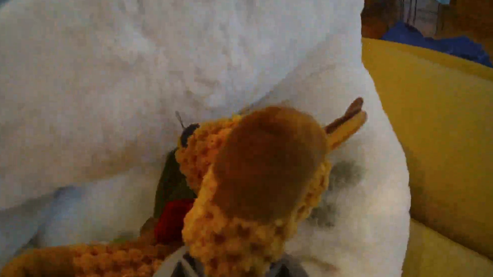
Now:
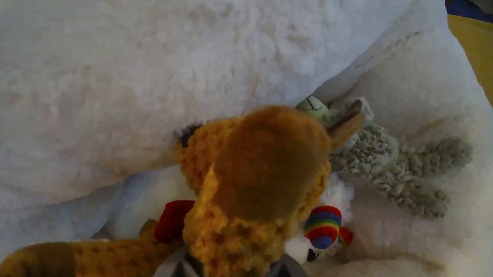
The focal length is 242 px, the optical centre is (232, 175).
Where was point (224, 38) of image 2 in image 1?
[138, 81]
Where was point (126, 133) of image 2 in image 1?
[52, 155]
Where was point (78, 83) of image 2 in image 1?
[12, 116]
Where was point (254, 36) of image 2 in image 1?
[165, 79]
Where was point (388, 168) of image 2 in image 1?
hidden
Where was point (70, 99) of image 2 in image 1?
[6, 129]
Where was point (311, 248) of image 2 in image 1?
hidden
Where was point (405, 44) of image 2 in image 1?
[317, 77]
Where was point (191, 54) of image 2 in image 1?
[109, 93]
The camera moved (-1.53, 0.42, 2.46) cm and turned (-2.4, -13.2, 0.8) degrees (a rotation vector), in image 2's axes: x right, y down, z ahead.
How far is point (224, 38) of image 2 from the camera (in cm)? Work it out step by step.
Match in image 1: (138, 81)
Lens distortion: too large to triangulate
Depth ≈ 8.7 cm
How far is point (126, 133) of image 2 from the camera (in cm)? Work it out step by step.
Match in image 1: (52, 155)
Lens distortion: too large to triangulate
Depth ≈ 9.8 cm
